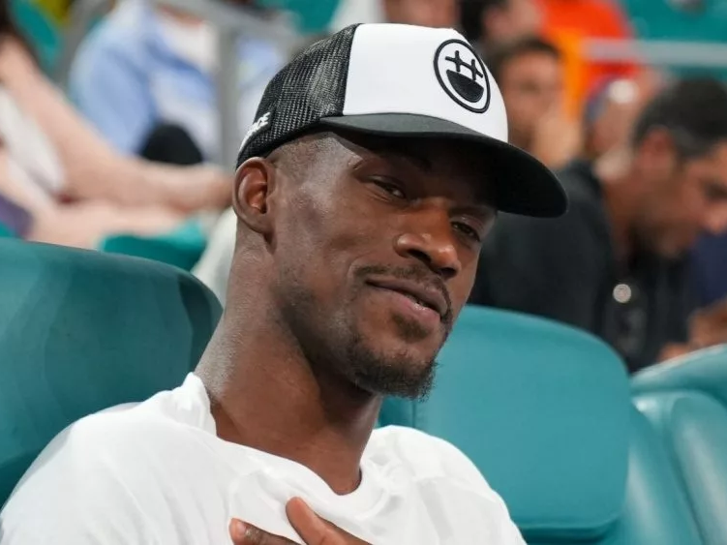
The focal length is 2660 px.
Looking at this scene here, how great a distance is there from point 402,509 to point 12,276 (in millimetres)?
379

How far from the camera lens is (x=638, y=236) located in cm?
492

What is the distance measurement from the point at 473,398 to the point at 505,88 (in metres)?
2.34

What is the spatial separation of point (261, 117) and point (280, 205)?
113mm

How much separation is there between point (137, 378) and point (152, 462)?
14.2 inches

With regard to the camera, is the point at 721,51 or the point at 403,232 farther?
the point at 721,51

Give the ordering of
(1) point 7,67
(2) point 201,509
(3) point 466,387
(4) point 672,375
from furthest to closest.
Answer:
(1) point 7,67
(4) point 672,375
(3) point 466,387
(2) point 201,509

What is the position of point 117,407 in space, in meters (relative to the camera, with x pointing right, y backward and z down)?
(-0.19, -2.07, 0.10)

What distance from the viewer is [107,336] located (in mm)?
2247

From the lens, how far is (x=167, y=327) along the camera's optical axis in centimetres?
236

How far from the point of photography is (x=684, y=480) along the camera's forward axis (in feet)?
10.6

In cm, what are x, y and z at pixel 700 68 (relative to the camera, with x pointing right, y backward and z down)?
(96, -759, -58)

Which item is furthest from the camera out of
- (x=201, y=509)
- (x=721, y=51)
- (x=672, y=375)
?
(x=721, y=51)

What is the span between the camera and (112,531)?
180 centimetres

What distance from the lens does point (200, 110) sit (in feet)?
18.2

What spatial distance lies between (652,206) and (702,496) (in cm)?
168

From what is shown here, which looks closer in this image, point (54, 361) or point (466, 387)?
point (54, 361)

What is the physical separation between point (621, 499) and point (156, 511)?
1.17 metres

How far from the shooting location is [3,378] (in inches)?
81.4

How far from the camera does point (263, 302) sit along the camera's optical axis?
7.07ft

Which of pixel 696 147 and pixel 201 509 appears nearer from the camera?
pixel 201 509

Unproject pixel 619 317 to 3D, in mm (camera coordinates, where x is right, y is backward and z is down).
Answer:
(454, -4737, 81)

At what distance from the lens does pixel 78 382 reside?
2184mm
